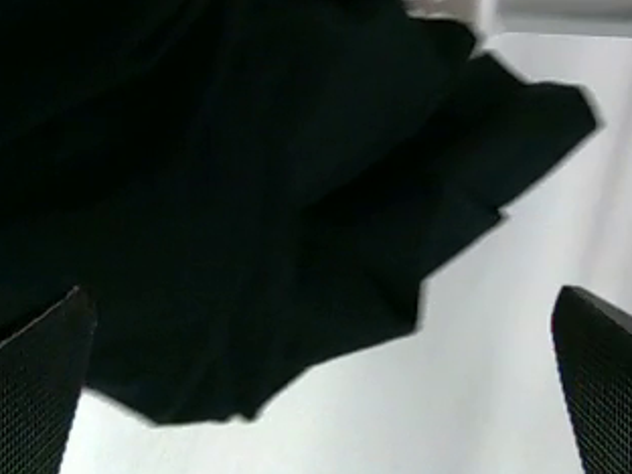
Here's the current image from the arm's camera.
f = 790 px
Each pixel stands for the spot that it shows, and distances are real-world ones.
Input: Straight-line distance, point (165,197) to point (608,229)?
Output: roughly 48.8 cm
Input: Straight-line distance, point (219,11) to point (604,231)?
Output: roughly 48.3 cm
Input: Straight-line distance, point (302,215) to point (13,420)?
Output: roughly 13.0 cm
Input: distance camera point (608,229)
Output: roughly 60.6 cm
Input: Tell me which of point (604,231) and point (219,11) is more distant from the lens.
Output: point (604,231)
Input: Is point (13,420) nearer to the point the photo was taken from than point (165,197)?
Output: yes
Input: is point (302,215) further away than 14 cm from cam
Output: yes
